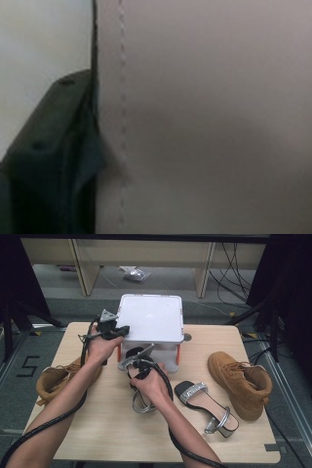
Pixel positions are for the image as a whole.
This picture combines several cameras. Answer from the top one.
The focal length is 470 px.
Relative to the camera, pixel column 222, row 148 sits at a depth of 3.3 inches.
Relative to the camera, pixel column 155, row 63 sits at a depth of 3.3 inches.
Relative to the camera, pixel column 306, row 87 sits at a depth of 3.1 inches.
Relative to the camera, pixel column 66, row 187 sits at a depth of 3.0 inches.
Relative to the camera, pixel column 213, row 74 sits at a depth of 3.2 inches.
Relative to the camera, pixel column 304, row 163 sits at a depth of 3.2 inches.
